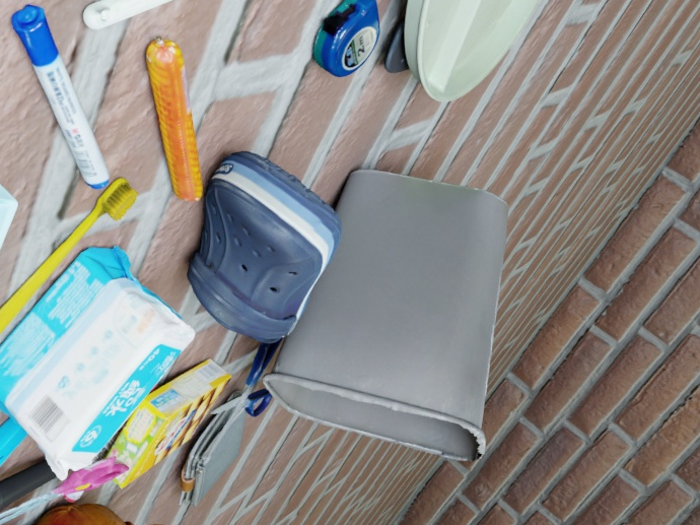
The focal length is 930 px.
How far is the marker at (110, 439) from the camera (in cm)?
84.2
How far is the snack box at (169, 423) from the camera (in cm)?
86.9
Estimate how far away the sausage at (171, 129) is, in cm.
58.7
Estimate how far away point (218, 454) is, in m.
1.044
